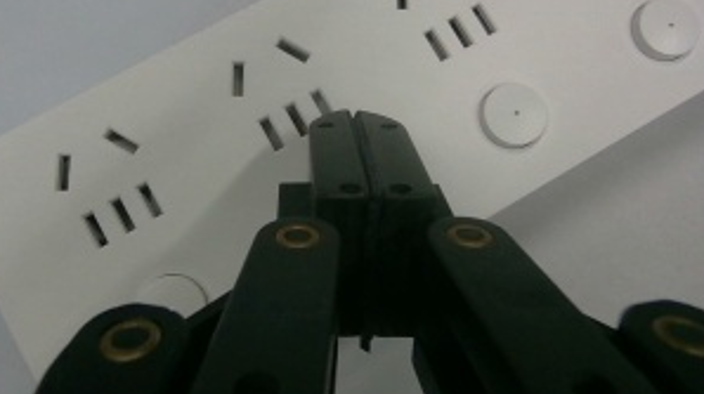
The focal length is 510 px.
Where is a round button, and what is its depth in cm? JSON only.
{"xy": [513, 107], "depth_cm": 11.1}
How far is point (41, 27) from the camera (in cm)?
14.3
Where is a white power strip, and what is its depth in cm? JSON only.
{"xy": [535, 20], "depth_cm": 11.6}
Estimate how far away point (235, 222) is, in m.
0.107
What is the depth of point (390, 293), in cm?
8.1
